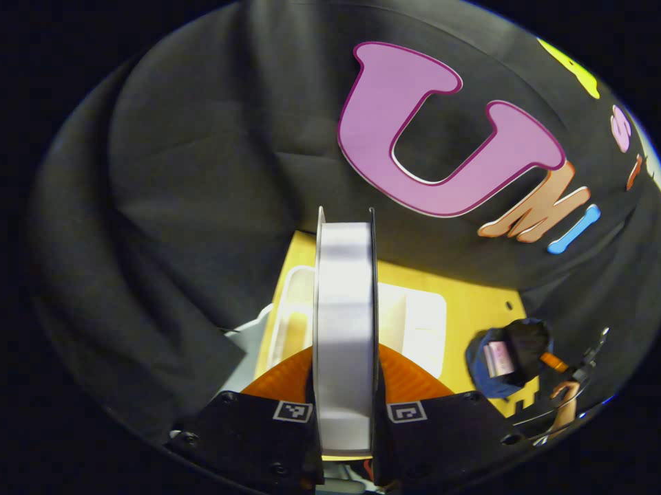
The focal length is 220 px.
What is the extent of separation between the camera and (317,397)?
76 mm

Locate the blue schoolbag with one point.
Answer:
(507,361)

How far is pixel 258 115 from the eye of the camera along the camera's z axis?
0.197 meters

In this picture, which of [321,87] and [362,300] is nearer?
[362,300]

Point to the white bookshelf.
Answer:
(422, 320)

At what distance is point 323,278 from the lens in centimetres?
10.7

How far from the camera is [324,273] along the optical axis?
108 mm

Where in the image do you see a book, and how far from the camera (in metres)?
(345,322), 0.095 metres

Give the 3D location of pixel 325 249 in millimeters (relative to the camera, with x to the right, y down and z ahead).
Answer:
(-3, 1, 114)

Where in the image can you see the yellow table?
(480, 303)

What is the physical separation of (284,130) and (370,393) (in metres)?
0.273

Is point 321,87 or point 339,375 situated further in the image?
point 321,87

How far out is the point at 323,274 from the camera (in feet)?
0.353

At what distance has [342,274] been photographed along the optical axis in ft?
0.351

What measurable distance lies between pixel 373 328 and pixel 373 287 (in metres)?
0.023

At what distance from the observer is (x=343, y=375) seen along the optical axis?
8.2 cm

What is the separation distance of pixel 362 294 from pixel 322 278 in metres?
0.021

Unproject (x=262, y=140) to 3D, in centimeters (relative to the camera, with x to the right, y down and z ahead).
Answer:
(-8.5, -14.7, 23.0)

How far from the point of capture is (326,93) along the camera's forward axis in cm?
16.2

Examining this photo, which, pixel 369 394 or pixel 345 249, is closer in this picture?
pixel 369 394

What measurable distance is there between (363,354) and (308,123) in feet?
0.787
